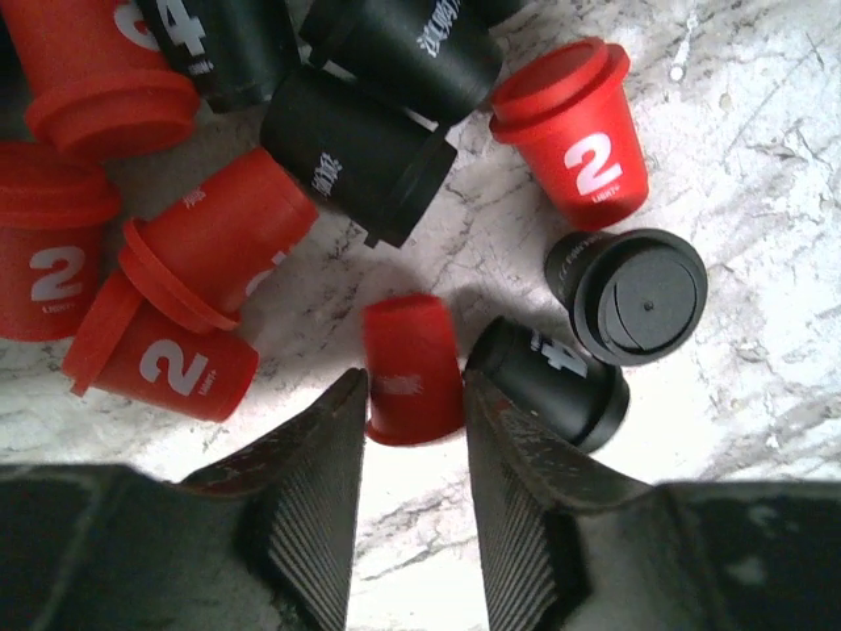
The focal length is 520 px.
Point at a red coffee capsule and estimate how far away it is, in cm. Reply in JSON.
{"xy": [565, 112], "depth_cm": 11.8}
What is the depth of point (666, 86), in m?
0.151
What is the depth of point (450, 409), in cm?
14.4
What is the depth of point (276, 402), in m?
0.169
